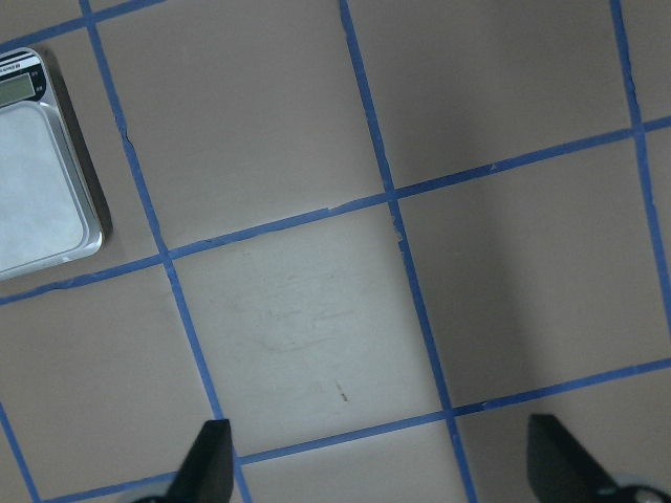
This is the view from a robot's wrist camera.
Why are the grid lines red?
The grid lines are not red; they are blue.
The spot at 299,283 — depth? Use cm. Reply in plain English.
The distance from the camera to the spot at 299,283 is 50.1 cm.
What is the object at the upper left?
It is a digital scale, partly cut off by the edge of the photo.
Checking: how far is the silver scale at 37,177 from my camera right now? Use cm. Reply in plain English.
The depth of the silver scale at 37,177 is 45.8 cm.
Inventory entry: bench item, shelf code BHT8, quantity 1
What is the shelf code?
The shelf code is BHT8.
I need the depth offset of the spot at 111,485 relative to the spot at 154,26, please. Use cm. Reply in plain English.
From the viewpoint, the spot at 111,485 is farther than the spot at 154,26 by approximately 8.2 cm.
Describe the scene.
A pale, flat surface is divided into a grid by blue lines. A digital scale with a light weighing plate sits partly in view on the left. Dark gripper fingers show at the bottom edge.
